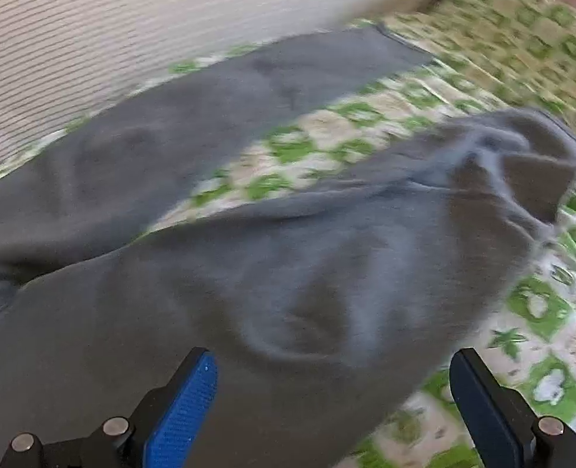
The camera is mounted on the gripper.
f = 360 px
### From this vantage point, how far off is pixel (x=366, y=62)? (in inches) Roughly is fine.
Somewhere near 15 in.

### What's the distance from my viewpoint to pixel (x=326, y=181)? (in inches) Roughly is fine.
Somewhere near 10 in.

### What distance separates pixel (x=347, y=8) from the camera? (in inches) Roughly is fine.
19 in.

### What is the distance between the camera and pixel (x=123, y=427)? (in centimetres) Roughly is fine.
7 cm, roughly.

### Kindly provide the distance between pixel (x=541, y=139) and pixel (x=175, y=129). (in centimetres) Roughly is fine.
About 33 cm apart.

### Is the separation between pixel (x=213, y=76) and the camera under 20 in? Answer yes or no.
Yes

